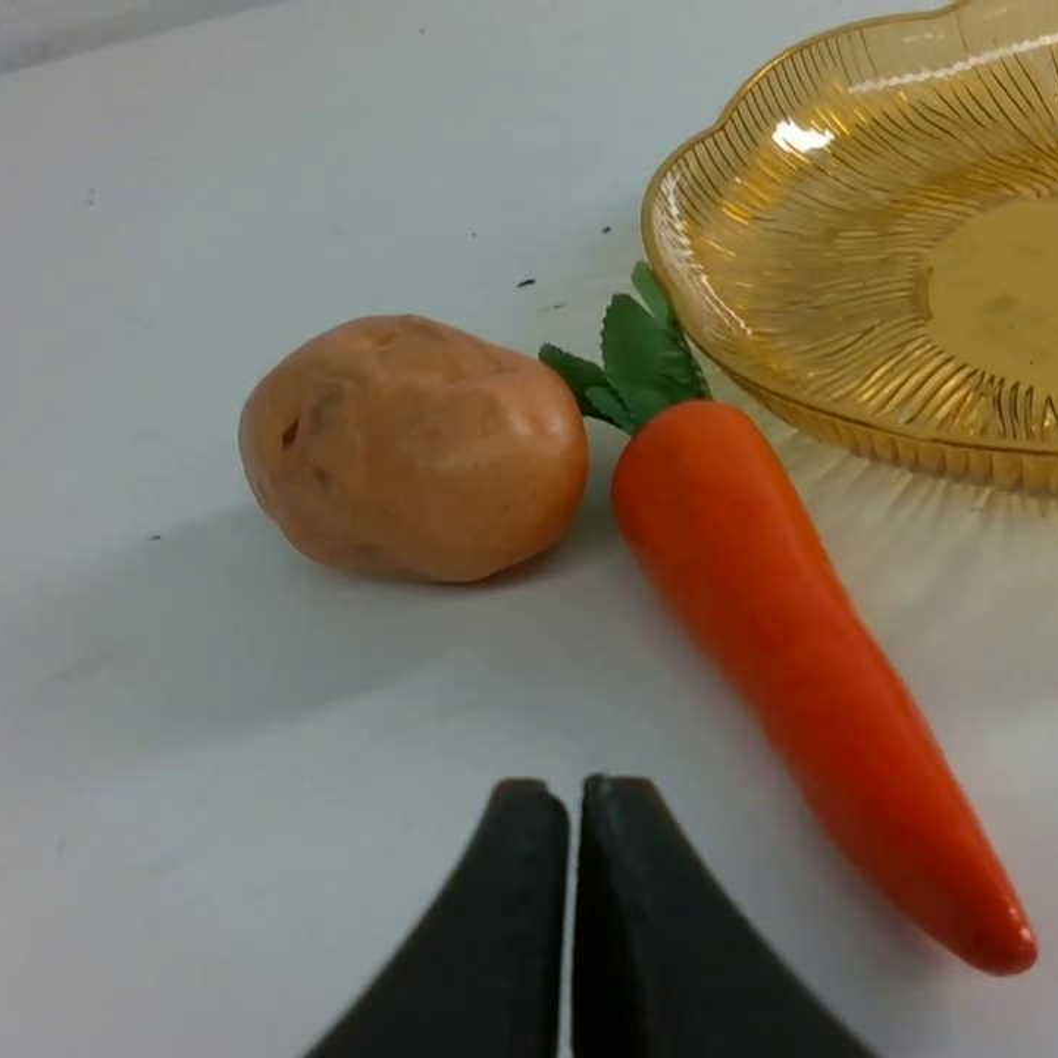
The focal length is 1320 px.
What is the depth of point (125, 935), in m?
0.274
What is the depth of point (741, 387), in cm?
32.7
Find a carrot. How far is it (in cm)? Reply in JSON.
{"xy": [803, 645], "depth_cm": 26.2}
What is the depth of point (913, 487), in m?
0.337
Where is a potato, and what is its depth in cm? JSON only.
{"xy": [413, 447], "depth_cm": 29.8}
